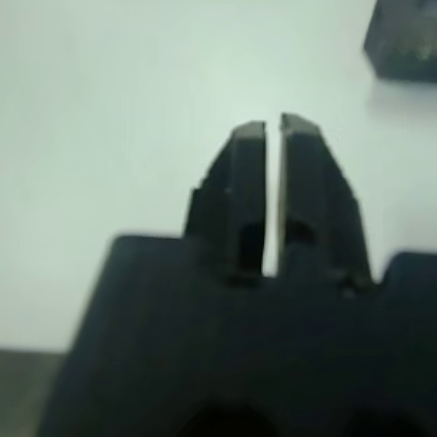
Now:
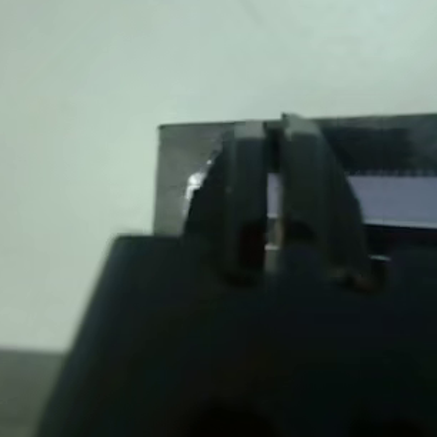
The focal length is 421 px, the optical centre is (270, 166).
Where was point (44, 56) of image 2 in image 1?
out of view
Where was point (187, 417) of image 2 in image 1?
on the gripper
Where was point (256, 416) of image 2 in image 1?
on the gripper
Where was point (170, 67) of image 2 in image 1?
out of view
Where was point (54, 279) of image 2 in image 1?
out of view
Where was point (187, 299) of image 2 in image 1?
on the gripper
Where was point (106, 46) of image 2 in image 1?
out of view
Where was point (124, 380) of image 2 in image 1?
on the gripper
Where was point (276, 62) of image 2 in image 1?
out of view
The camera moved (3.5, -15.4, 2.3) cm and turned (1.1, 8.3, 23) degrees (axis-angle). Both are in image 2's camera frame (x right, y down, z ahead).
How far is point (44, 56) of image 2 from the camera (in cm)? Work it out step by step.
In image 1: out of view, so can't triangulate
Estimated depth ≈ 20.3 cm
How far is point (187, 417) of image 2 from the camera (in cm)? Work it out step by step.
In image 1: it moves with the camera, so can't triangulate
Estimated depth ≈ 4.0 cm
